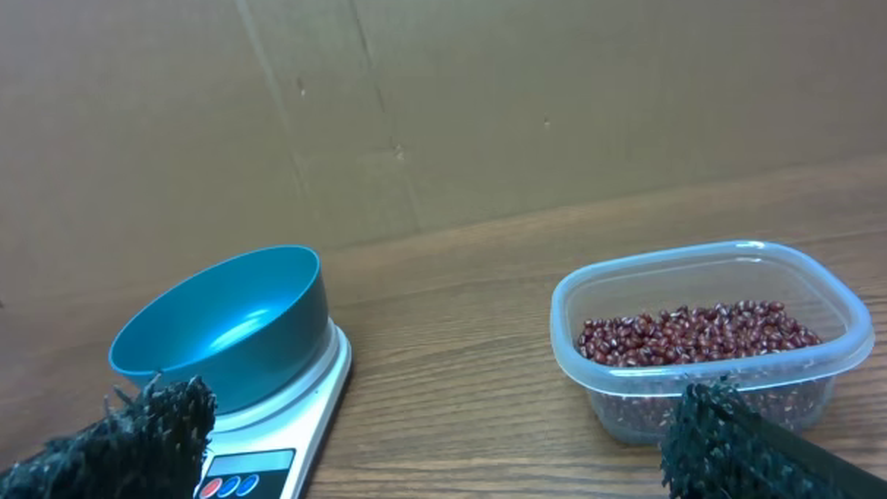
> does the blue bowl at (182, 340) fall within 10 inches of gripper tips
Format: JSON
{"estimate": false}
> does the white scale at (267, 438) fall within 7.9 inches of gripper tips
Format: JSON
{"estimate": false}
